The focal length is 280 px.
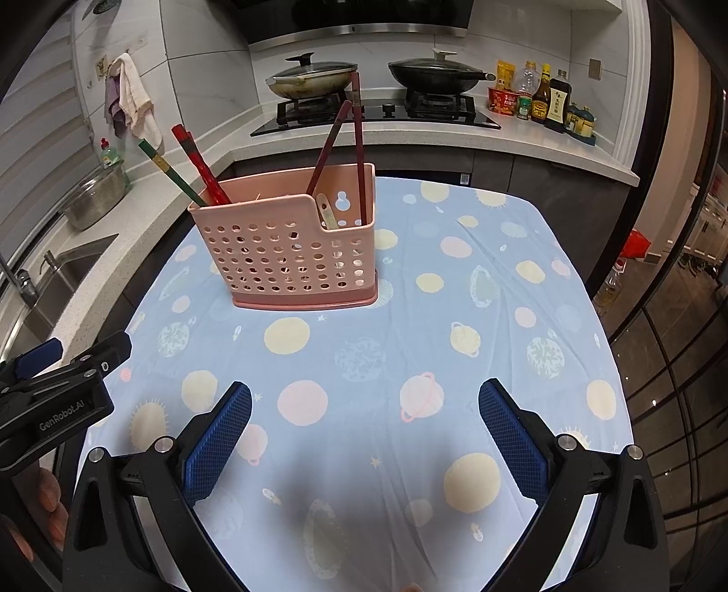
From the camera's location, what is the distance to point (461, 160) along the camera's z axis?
657 mm

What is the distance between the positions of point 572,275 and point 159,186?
0.928 metres

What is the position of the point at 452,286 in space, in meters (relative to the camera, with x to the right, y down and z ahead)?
(0.106, -0.024, 0.334)

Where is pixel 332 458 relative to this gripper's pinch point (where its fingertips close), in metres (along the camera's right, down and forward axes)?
(-0.030, 0.094, 0.087)

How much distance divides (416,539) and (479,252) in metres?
0.356

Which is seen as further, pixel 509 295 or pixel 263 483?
pixel 509 295

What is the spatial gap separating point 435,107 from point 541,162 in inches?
15.26

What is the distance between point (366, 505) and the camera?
0.189 metres

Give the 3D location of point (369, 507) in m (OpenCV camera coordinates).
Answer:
(0.003, 0.164, 0.187)

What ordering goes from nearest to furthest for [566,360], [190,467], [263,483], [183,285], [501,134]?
[190,467] < [263,483] < [566,360] < [183,285] < [501,134]

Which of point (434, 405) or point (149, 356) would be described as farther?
point (149, 356)

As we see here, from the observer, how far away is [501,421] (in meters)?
0.089

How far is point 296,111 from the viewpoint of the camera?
0.787 meters

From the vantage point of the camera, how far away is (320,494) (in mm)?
195

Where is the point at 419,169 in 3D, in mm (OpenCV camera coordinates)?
(145, -370, 690)

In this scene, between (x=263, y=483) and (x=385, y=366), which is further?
(x=385, y=366)

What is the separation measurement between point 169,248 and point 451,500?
612 millimetres

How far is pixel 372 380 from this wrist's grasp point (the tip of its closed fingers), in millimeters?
138

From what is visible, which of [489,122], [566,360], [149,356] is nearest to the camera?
[566,360]

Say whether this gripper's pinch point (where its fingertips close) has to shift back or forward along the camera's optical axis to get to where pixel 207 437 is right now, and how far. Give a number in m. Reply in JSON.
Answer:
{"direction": "back", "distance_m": 0.056}

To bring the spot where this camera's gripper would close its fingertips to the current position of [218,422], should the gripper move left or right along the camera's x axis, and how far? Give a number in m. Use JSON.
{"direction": "left", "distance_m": 0.052}

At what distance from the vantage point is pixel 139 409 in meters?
0.238

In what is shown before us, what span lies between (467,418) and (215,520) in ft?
0.833

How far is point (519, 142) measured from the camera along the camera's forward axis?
1.880 ft

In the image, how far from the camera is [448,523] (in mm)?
172

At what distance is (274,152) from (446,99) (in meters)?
0.601

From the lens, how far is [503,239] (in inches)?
15.49
